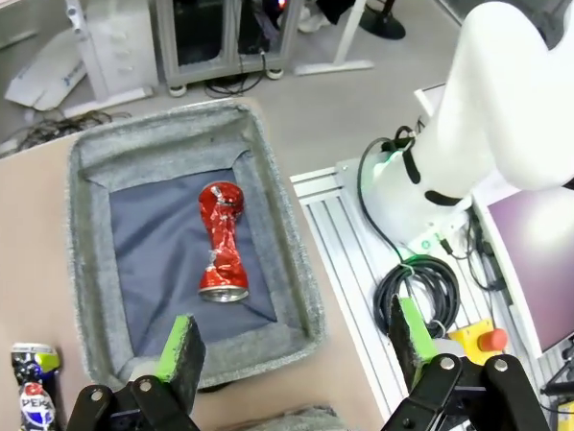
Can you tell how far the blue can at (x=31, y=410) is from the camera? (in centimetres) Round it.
Roughly 24cm.

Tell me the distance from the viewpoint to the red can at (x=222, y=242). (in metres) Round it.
Looks like 0.36m.

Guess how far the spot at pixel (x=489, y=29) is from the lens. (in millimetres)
The spot at pixel (x=489, y=29) sits about 292mm away.

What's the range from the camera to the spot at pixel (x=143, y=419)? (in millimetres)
87mm.

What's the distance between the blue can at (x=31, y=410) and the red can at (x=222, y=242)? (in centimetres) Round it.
About 28cm.

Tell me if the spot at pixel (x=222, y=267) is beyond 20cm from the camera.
Yep.

